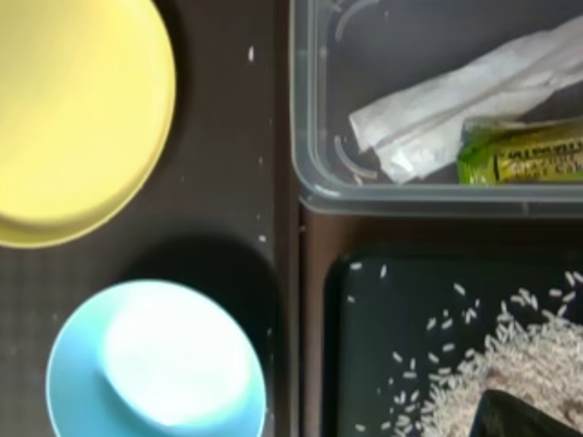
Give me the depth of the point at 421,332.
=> 13.5in.
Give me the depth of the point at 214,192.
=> 13.7in.
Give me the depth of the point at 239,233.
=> 13.7in.
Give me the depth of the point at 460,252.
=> 13.4in.
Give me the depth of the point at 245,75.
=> 13.8in.
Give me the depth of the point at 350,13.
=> 13.6in.
